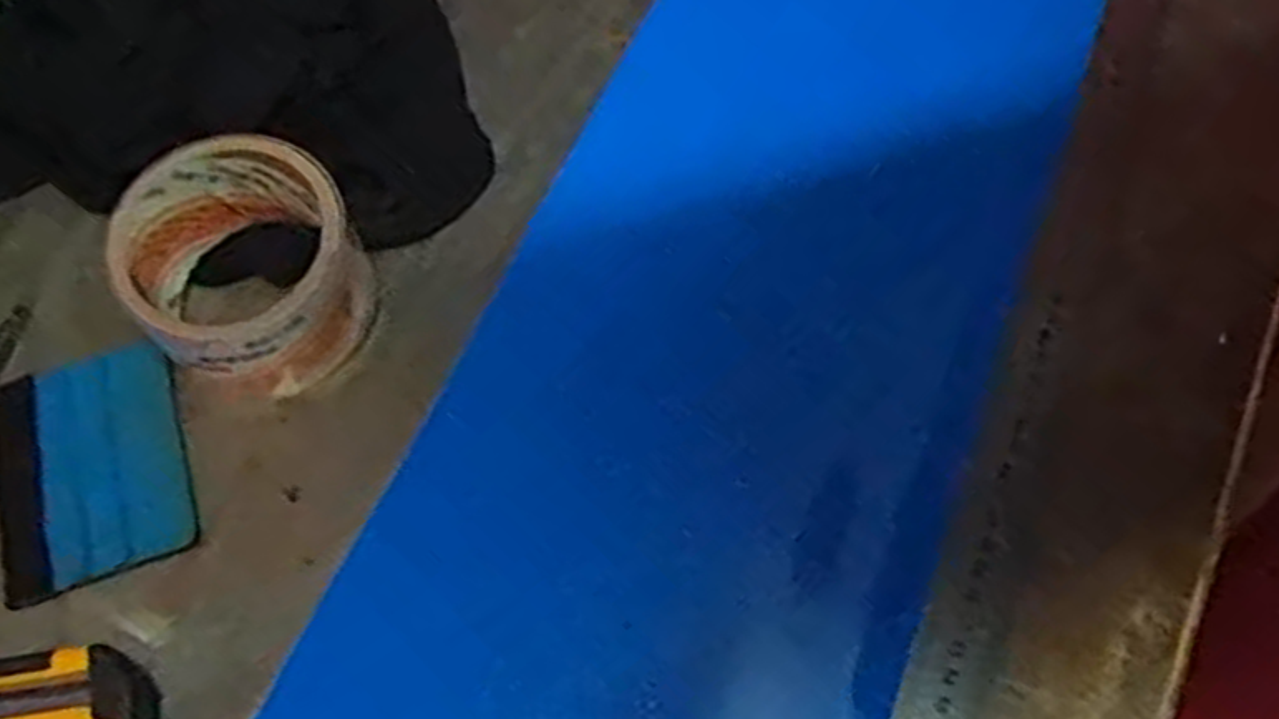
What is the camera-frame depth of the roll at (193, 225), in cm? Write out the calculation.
Edges: (105, 265), (373, 265)
Real size across the line of sight ≈ 10.4 cm
Size in the image = 373 - 105 = 268 px
Focal length ≈ 1150 px
Depth = focal length × real size / size in the image = 1150 × 10.4 / 268 = 44.6 cm
